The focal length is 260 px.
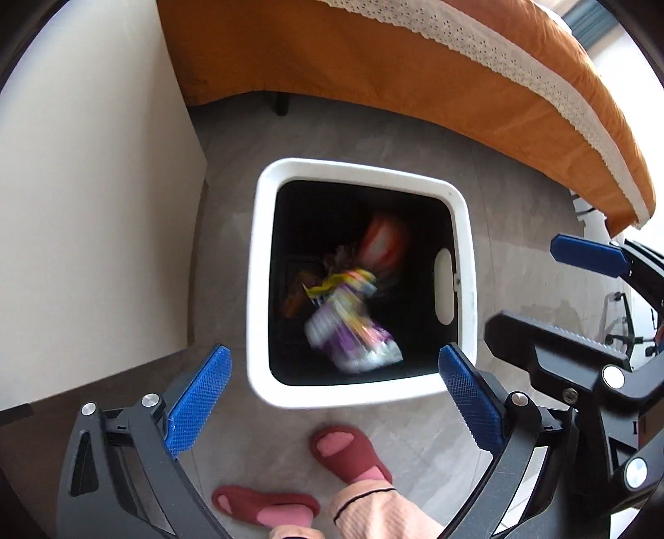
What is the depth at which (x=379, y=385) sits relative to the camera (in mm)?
195

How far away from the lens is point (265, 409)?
437mm

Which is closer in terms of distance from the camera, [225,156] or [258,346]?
[258,346]

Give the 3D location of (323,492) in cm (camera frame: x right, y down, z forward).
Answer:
(-2.0, 48.4, 42.4)

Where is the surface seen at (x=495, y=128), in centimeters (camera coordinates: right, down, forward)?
(37.5, -34.2, 42.5)

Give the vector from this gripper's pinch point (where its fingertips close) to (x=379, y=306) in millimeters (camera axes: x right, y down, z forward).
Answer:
(75, 11, 269)

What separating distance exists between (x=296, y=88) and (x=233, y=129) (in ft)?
0.673

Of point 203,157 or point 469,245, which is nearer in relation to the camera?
point 469,245

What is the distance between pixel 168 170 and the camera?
246 millimetres

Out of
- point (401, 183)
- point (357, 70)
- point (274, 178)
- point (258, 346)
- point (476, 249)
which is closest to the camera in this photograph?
point (258, 346)

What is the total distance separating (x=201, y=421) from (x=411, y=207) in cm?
26.8

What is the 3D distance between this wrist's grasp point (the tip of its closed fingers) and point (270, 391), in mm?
81

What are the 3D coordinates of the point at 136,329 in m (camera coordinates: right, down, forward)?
(-0.200, 0.053, 0.201)

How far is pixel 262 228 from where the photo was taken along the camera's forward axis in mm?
192

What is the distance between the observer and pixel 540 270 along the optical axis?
64.5 centimetres

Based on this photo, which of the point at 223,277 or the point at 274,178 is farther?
the point at 223,277

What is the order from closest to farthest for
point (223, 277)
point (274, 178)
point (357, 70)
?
point (274, 178)
point (357, 70)
point (223, 277)

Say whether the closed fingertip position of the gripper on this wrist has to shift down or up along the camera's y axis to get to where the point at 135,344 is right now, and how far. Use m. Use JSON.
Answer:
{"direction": "down", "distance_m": 0.034}

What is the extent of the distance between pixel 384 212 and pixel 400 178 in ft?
0.211

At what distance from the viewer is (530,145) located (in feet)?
1.412

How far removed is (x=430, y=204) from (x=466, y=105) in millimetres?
349

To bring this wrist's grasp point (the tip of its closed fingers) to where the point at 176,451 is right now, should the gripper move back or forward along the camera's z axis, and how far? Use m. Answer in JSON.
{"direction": "back", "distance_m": 0.076}

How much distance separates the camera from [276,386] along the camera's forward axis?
17.7 cm

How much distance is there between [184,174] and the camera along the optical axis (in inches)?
11.67

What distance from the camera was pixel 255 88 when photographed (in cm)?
37.4

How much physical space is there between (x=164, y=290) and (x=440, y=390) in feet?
1.086

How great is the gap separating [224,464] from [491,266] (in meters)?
0.804
